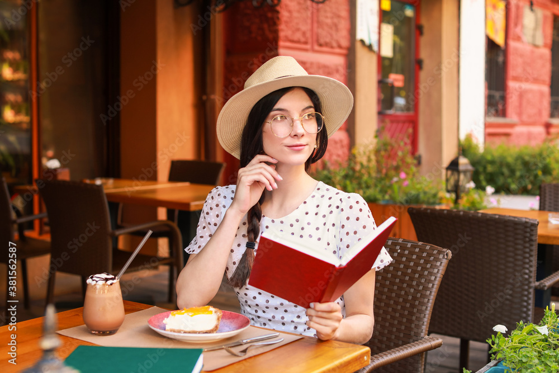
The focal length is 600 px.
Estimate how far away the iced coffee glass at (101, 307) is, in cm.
134.6
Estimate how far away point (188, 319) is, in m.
1.322
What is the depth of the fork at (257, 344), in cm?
123.2
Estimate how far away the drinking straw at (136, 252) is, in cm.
158.5
